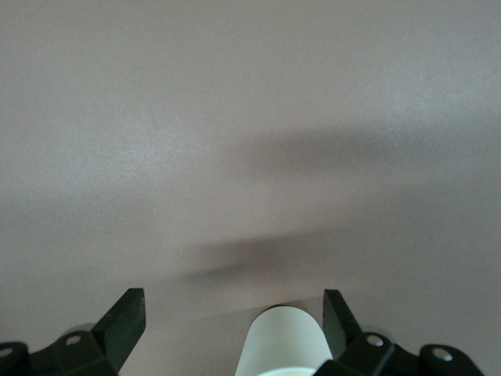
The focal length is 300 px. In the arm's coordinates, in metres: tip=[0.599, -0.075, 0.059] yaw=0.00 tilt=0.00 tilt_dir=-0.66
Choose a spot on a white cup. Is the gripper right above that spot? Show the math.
White cup: pixel (286, 344)
Spot straight below the gripper: (239, 265)
Gap right in the image ≈ 0.029 m
Gap up in the image ≈ -0.027 m
Image right, in the arm's axes = (cos(yaw), sin(yaw)) = (cos(0.00), sin(0.00)) = (1.000, 0.000)
Image up, in the arm's axes = (-sin(yaw), cos(yaw)) = (0.000, 1.000)
Move = gap right × image right + gap up × image up = 0.029 × (1.000, 0.000) + (-0.027) × (0.000, 1.000) = (0.029, -0.027) m
Goal = tip + move = (0.599, -0.075) + (0.029, -0.027) = (0.628, -0.102) m
Distance to move = √(0.029² + (-0.027)²) = 0.040 m
Lined up (within 0.02 m)? 0.040 ≥ 0.02, so no
